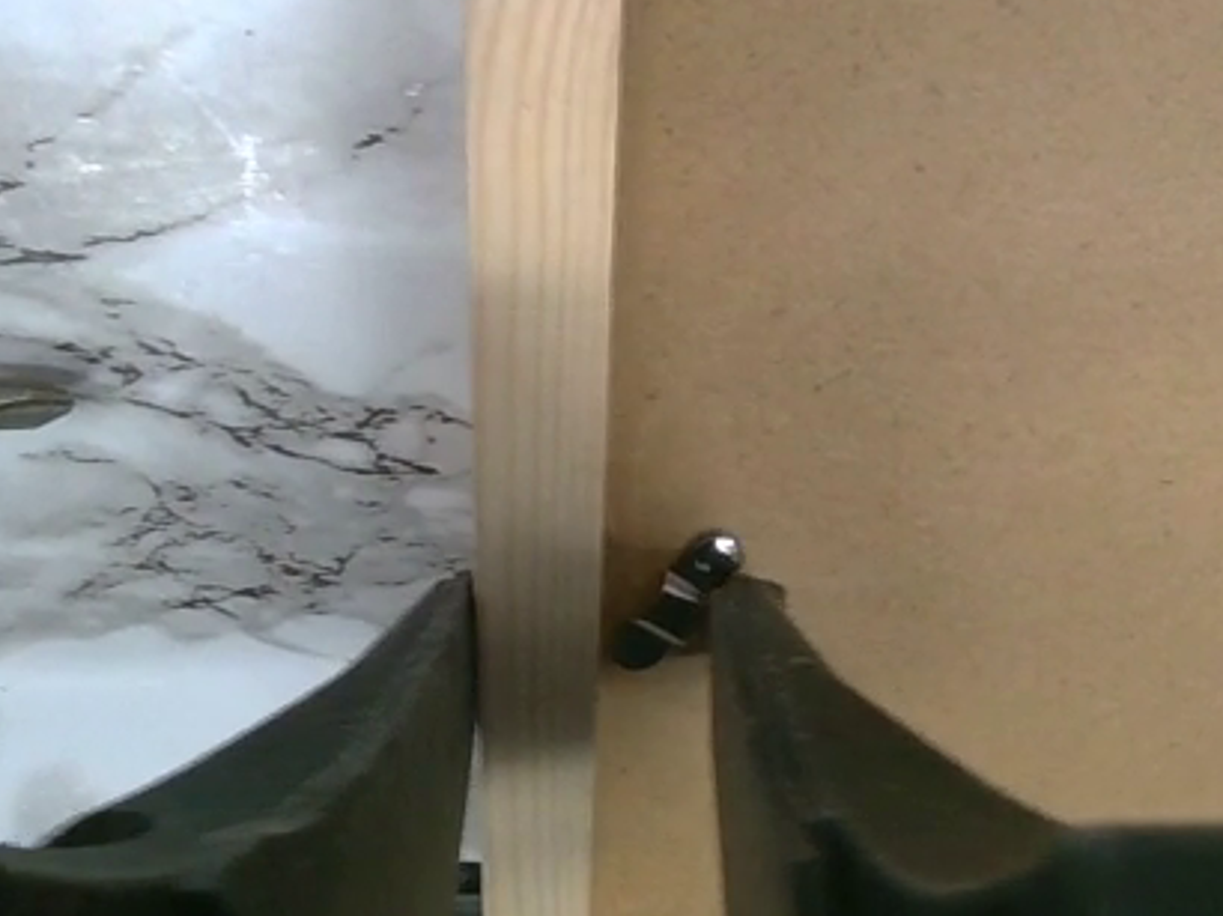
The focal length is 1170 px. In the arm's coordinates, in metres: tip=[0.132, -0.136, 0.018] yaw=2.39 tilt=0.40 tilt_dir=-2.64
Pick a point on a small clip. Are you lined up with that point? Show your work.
Small clip: at (705, 565)
Where the gripper would land: (608, 614)
Gap right in the picture ≈ 0.012 m
Gap up in the picture ≈ 0.005 m
Picture right, in the arm's axes = (cos(yaw), sin(yaw)) = (cos(2.39), sin(2.39)) = (-0.731, 0.683)
Picture up, in the arm's axes = (-sin(yaw), cos(yaw)) = (-0.683, -0.731)
Move = gap right * picture right + gap up * picture up = 0.012 * (-0.731, 0.683) + 0.005 * (-0.683, -0.731) = (-0.012, 0.005) m
Goal = tip + move = (0.132, -0.136) + (-0.012, 0.005) = (0.120, -0.131) m
Length of the move = sqrt((-0.012)^2 + 0.005^2) = 0.013 m
Lined up (within 0.02 m)? 0.013 < 0.02, so yes
